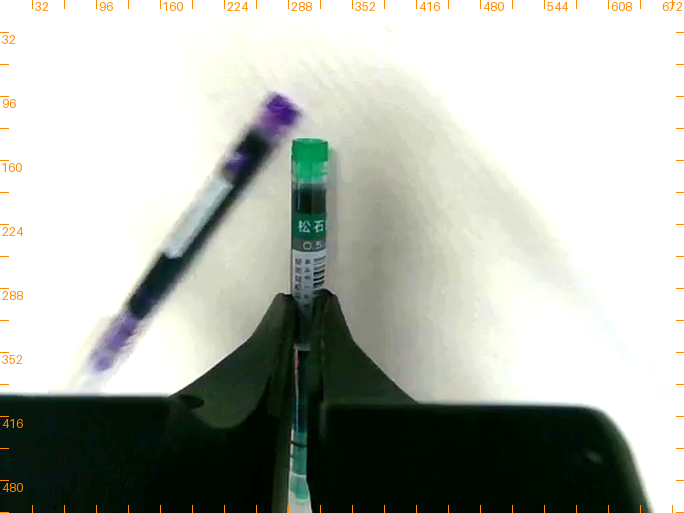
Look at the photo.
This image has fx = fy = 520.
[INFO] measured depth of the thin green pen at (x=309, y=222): 0.134 m
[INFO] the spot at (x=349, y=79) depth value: 0.141 m
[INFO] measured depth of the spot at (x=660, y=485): 0.165 m
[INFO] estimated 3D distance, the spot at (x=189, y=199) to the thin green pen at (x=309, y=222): 0.047 m
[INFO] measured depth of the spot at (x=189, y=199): 0.159 m
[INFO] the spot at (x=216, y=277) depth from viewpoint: 0.166 m
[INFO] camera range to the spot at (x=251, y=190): 0.155 m
